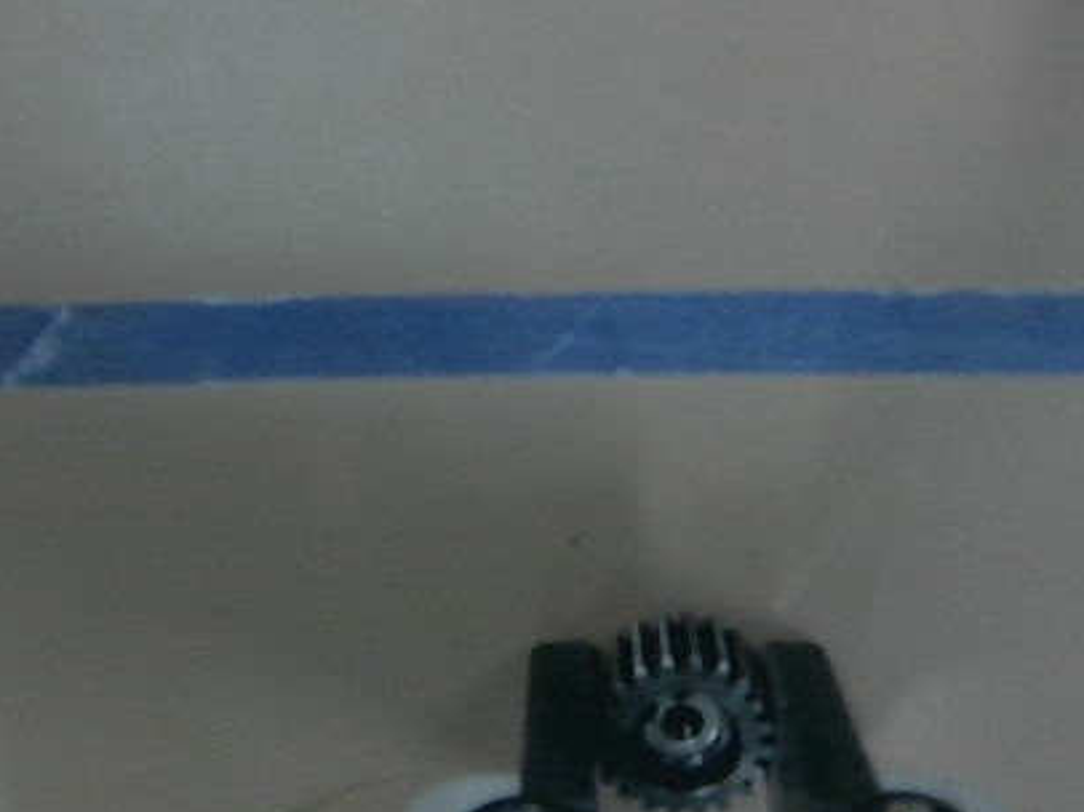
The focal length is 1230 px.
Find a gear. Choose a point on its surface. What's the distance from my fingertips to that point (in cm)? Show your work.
Where the fingertips would meet: pixel (677, 717), depth ≈ 16.0 cm
Gear: pixel (690, 703), depth ≈ 14.4 cm
Forward = object depth - fingertip depth = 14.4 - 16.0 = -1.6 cm
Right of the fingertips ≈ 0.0 cm
Down from the fingertips ≈ -0.8 cm
Total distance = √(forward² + right² + down²) = √((-1.6)² + 0.0² + (-0.8)²) = 1.8 cm
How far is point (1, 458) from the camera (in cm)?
15.0
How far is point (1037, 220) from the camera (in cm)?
14.0
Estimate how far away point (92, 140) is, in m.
0.141
